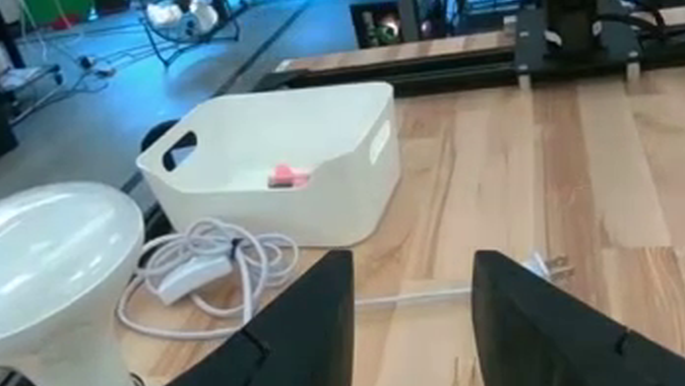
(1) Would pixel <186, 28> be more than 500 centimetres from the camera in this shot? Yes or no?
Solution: No
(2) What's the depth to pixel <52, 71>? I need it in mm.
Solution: 3868 millimetres
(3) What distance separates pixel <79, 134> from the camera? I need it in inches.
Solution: 128.3 inches
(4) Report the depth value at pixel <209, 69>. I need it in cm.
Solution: 366.0 centimetres
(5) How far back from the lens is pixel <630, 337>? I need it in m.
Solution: 0.073 metres
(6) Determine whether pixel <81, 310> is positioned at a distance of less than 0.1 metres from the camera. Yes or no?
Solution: No
